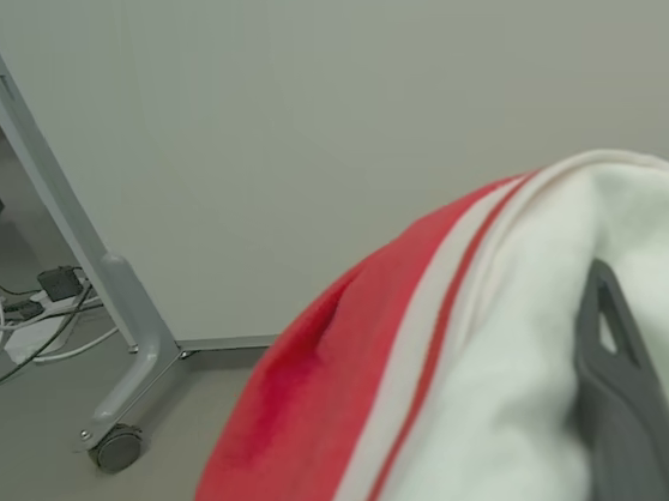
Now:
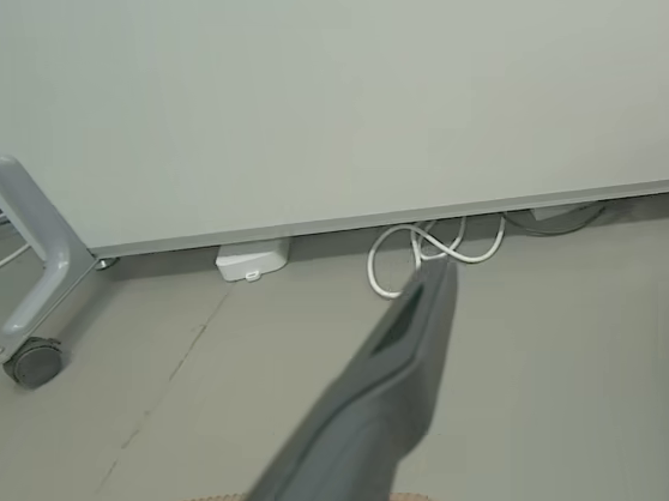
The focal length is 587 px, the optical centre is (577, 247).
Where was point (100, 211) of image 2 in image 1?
[189, 305]
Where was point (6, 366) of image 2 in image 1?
[92, 451]
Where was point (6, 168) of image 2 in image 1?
[115, 266]
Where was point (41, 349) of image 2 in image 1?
[124, 436]
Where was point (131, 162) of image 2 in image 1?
[226, 267]
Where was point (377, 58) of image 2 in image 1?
[456, 189]
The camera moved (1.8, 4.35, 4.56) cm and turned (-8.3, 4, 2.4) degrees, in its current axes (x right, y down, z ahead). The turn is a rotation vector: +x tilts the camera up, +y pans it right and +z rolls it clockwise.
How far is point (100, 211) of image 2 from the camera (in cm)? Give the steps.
Same point in image 1: (189, 305)
Lens distortion: too large to triangulate
Depth ≈ 77.5 cm
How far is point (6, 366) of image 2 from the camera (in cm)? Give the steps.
Same point in image 1: (92, 451)
Lens distortion: too large to triangulate
Depth ≈ 68.9 cm
